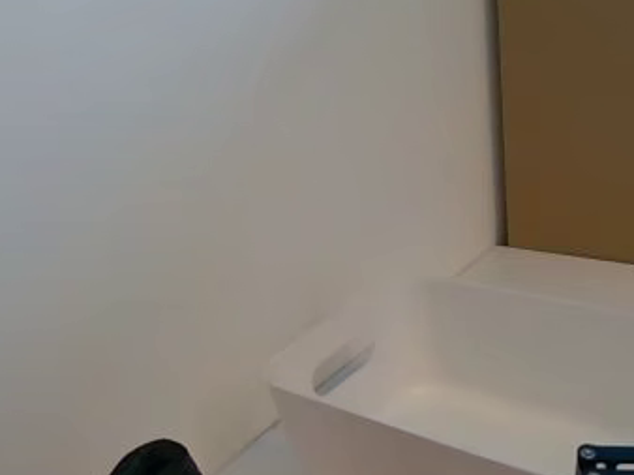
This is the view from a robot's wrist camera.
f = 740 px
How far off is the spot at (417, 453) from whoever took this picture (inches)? Close to 17.5in.
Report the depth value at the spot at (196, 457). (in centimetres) I'd estimate 60.8cm.
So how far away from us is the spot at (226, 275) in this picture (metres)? The spot at (226, 275) sits about 0.615m away.
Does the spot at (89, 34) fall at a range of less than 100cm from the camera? yes
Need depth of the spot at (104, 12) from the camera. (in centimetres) 50.9cm, roughly.
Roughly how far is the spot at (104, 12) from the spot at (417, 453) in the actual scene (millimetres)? Roughly 345mm.
